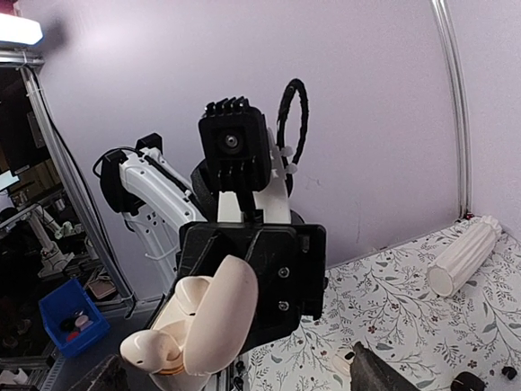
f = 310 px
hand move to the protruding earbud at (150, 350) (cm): left by 3, up by 1, back by 0
